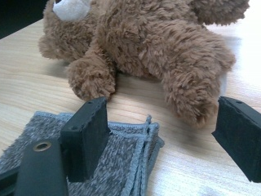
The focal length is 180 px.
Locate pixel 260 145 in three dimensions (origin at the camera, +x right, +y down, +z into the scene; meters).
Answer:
(0.050, 0.019, 0.064)

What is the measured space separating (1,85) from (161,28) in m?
0.300

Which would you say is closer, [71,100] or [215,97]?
[215,97]

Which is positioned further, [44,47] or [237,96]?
[44,47]

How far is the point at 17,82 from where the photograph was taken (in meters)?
0.327

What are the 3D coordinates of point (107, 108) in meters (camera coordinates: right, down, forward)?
(-0.027, 0.012, 0.220)

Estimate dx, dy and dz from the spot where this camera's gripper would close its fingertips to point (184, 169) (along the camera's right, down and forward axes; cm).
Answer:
(2.5, 5.2, 3.0)

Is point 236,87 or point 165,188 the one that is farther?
point 236,87

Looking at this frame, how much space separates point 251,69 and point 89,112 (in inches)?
8.42

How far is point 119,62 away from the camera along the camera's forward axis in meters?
0.237

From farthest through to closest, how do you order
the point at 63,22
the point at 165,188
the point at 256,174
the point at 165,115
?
the point at 63,22
the point at 165,115
the point at 165,188
the point at 256,174

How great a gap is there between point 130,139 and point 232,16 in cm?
19.8

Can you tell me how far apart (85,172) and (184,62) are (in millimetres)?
122

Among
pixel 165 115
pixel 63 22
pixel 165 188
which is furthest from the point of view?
pixel 63 22

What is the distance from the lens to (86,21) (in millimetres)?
254

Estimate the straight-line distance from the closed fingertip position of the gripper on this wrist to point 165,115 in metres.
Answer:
0.080

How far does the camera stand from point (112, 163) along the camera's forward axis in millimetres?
147

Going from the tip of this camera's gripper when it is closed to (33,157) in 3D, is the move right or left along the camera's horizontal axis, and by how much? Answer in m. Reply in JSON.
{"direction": "left", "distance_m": 0.052}

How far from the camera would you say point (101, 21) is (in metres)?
0.226

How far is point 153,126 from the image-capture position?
0.498 feet

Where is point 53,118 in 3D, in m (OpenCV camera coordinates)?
(-0.083, 0.022, 0.200)

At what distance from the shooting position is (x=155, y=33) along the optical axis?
18.3 cm

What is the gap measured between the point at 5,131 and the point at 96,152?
0.205 m

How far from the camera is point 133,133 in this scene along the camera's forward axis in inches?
6.17

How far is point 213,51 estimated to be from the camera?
14.8cm

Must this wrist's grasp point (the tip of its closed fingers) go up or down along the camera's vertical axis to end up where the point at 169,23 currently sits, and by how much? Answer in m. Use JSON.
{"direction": "up", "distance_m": 0.084}

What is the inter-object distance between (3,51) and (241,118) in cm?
55.2
